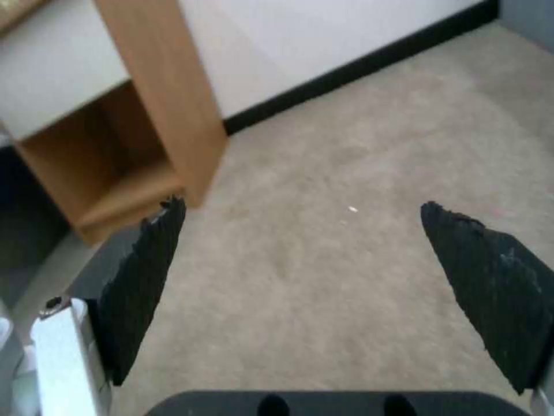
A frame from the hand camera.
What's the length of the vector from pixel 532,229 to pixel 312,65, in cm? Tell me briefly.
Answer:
Straight-line distance, pixel 532,229 to pixel 312,65: 66.0 centimetres.
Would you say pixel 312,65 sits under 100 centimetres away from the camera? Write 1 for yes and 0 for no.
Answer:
1
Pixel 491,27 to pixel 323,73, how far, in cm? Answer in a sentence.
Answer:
The 3D distance between pixel 491,27 and pixel 323,73 comes to 44.2 centimetres.
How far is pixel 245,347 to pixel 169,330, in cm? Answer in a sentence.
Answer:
Between pixel 245,347 and pixel 169,330, the distance is 16.4 centimetres.
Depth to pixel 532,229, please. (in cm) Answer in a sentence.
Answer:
The z-distance from the camera to pixel 532,229 is 34.5 centimetres.
